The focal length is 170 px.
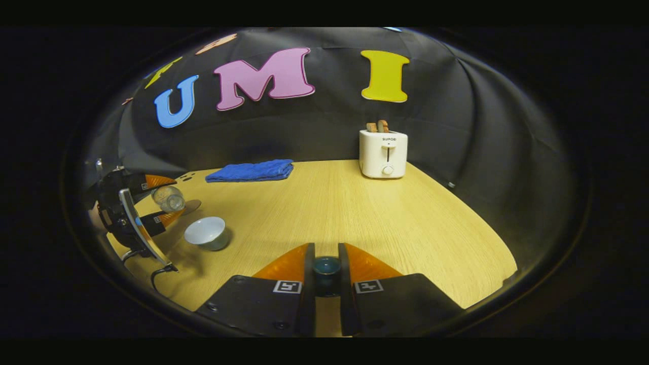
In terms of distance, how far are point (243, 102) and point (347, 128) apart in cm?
42.0

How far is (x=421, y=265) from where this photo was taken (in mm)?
178

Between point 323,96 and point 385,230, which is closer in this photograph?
point 385,230

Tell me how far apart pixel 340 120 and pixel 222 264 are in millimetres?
598

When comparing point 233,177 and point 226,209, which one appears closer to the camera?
point 226,209

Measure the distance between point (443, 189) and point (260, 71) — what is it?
74.4 cm

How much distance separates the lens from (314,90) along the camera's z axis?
47.1 cm

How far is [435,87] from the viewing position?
1.379ft

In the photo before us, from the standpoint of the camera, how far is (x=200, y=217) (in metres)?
0.31

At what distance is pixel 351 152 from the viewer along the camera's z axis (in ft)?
2.13

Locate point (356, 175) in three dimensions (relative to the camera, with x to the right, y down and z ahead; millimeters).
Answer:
(101, -43, 521)

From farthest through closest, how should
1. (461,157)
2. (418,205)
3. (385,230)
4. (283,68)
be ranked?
(461,157) → (283,68) → (418,205) → (385,230)

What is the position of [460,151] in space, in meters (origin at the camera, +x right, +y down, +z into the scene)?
(0.665, -0.195, 0.573)

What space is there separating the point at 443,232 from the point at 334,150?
1.711 feet

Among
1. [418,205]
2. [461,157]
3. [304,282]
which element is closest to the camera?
[304,282]

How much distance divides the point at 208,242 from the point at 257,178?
0.34 m

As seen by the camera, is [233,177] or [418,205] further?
[233,177]

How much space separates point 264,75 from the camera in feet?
1.35

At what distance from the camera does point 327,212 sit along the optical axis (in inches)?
13.14

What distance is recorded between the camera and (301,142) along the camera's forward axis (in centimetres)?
60.8

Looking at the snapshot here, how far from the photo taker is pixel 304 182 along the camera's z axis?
1.583 feet

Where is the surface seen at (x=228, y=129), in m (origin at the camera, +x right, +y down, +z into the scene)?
(-0.395, -0.265, 0.538)

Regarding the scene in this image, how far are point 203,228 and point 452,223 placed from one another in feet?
1.60
